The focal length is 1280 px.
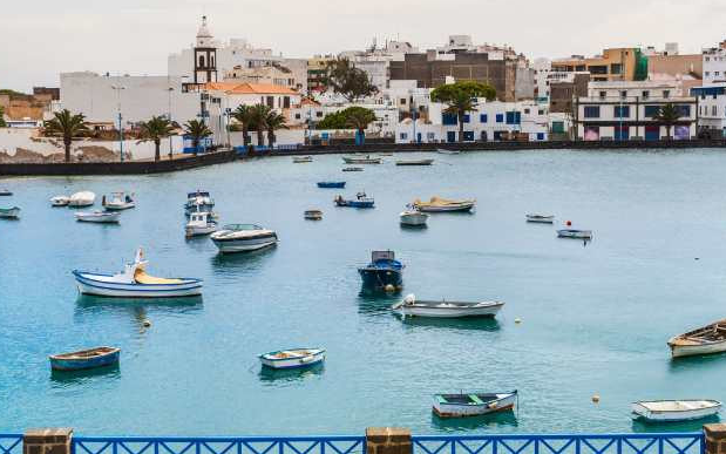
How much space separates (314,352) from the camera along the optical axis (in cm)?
4771

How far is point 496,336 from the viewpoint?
53824 mm

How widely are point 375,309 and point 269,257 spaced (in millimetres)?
20785

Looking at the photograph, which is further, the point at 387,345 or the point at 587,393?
the point at 387,345

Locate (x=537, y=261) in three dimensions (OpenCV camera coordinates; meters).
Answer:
(10.62, 2.08, 77.60)

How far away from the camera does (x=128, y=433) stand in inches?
1527

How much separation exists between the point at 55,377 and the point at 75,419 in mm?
6113

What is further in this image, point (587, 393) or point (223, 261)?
point (223, 261)

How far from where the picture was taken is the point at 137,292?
62.5 metres

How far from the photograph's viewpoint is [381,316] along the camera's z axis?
58064 mm

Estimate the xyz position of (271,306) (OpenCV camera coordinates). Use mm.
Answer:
(-4450, 3888, 61946)

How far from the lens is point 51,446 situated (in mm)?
23057

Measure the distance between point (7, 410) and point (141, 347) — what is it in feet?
35.4

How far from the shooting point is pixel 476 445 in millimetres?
34788

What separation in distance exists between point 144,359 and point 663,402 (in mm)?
20767

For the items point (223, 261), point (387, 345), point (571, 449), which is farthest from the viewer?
point (223, 261)

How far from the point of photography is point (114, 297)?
62850 millimetres

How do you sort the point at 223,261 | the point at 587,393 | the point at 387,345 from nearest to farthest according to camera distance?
the point at 587,393, the point at 387,345, the point at 223,261

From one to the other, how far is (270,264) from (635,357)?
31.7 metres

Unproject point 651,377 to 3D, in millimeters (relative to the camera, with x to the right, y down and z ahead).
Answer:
(10477, 5459, 46261)

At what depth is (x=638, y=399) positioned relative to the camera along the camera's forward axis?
42928 millimetres

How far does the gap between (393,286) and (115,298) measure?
1382 cm

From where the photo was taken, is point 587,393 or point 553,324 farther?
point 553,324
